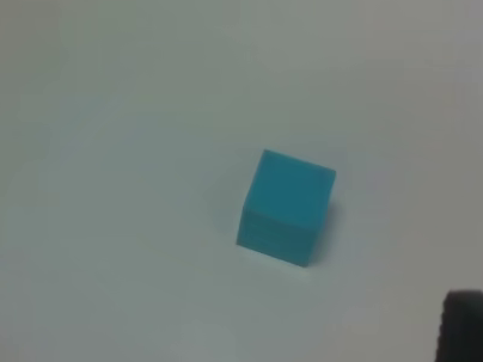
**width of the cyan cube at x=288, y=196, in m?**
0.043

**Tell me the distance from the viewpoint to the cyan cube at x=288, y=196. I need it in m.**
0.402

